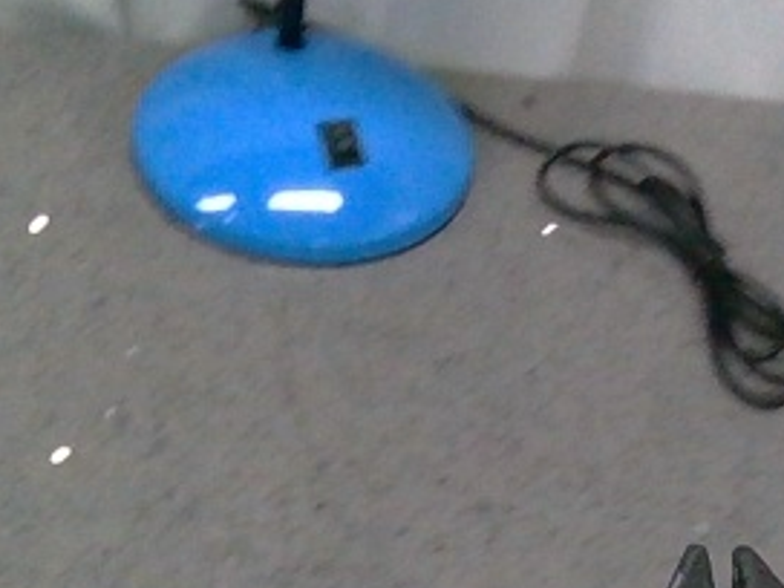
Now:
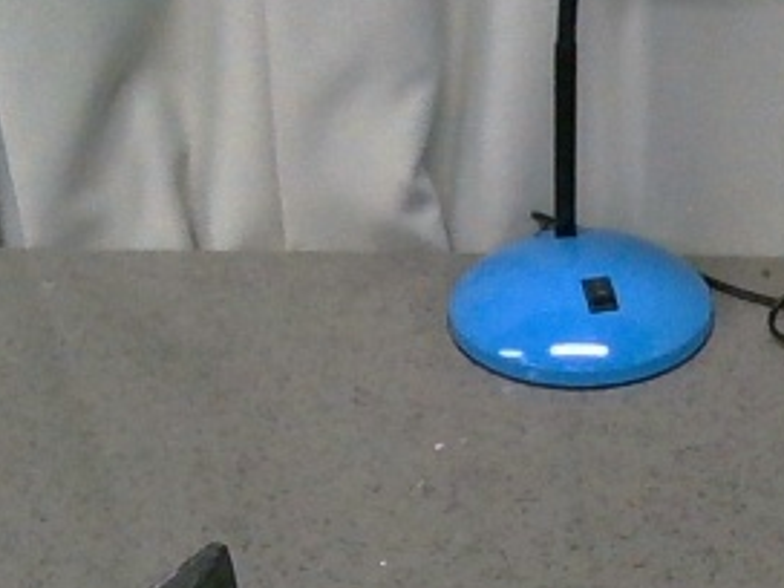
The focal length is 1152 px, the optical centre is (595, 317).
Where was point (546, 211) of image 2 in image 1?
[262, 0]
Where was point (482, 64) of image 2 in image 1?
out of view
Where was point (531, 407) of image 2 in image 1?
[252, 293]
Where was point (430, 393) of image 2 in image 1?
[114, 264]
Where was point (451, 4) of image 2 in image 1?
out of view
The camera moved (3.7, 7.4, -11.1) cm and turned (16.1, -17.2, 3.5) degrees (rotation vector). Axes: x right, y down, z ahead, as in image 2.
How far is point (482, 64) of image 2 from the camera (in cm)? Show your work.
In image 1: out of view, so can't triangulate
Depth by eye: about 62.9 cm
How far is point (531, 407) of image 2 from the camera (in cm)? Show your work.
In image 1: (252, 293)
Lens distortion: small
With the camera's turn undone = (252, 293) rotated by (-16.1, 17.2, -3.5) degrees = (613, 630)
Shift in y = 630 - 407 = 223 px
Pixels from centre = 630 - 317 = 313 px
Depth = (focal length * move down - pixels from centre * move ahead) / shift = (1152 * 7.4 - 313 * (-11.1)) / 223 = (8524.8 - (-3474.3)) / 223 = 11999.1 / 223 = 53.8 cm
